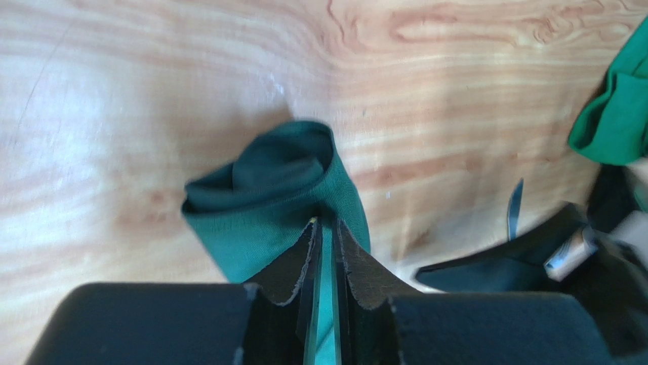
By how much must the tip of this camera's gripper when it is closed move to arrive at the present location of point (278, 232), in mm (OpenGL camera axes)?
(-23, -4, -10)

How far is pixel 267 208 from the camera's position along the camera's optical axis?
15.1 cm

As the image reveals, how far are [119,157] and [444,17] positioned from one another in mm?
196

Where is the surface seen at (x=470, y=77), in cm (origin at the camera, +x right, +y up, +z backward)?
(9.9, 7.5, -22.7)

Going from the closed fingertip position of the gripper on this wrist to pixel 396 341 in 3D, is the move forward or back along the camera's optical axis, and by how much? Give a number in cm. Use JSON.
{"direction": "back", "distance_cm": 11.7}

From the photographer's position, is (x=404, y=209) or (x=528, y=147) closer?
(x=404, y=209)

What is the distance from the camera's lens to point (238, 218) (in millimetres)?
153

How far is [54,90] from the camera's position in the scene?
13.0 cm

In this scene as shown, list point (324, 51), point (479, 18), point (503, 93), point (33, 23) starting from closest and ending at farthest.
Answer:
point (33, 23)
point (324, 51)
point (479, 18)
point (503, 93)

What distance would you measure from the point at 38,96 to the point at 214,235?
90 millimetres

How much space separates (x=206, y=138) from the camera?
0.537 feet

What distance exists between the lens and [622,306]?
16.9cm

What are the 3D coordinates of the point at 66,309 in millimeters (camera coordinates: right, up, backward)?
(-26, -12, -32)

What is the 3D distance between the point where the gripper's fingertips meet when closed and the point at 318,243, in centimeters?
3.3

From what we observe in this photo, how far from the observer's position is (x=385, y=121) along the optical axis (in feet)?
0.684

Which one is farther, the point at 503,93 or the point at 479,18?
the point at 503,93

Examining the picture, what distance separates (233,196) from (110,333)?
0.127 m

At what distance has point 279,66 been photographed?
0.547ft

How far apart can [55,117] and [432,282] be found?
252mm

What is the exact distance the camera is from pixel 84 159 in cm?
14.4

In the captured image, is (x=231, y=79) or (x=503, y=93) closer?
(x=231, y=79)

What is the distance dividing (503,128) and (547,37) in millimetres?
73

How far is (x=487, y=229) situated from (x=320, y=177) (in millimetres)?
220

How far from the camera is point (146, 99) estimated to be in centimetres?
14.6

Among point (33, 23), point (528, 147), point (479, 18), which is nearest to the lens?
point (33, 23)

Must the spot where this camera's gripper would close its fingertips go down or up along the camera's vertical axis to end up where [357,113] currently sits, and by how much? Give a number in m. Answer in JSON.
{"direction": "up", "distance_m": 0.062}

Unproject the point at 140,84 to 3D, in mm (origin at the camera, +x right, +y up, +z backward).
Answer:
(-82, 44, -143)
